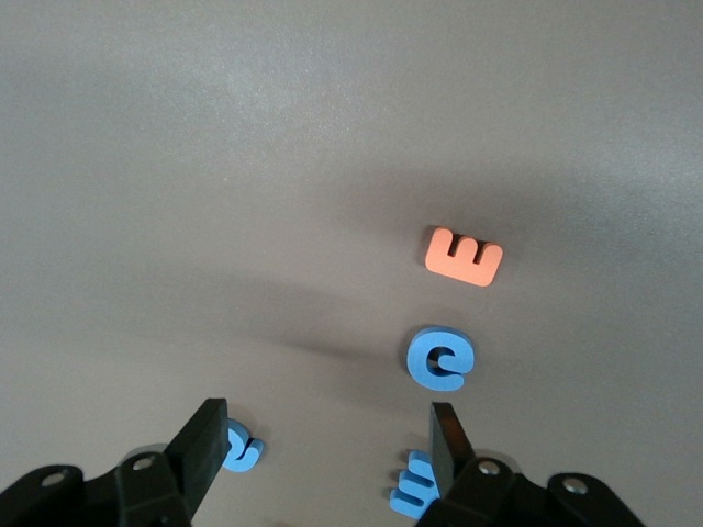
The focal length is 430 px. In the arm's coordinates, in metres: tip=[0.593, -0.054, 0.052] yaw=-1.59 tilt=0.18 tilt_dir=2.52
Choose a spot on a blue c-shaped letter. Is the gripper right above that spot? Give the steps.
Blue c-shaped letter: pixel (439, 358)
Going straight down, the gripper lands at: (346, 362)
Offset right in the picture ≈ 0.048 m
Offset up in the picture ≈ 0.008 m
Picture right, in the arm's axes = (cos(yaw), sin(yaw)) = (cos(-1.59), sin(-1.59)) = (-0.019, -1.000)
Picture up, in the arm's axes = (-sin(yaw), cos(yaw)) = (1.000, -0.019)
Move = offset right × picture right + offset up × picture up = 0.048 × (-0.019, -1.000) + 0.008 × (1.000, -0.019) = (0.007, -0.048) m
New position = tip + move = (0.593, -0.054) + (0.007, -0.048) = (0.600, -0.102) m
Distance to move = √(0.007² + (-0.048)²) = 0.049 m
Lined up (within 0.02 m)? 0.049 ≥ 0.02, so no
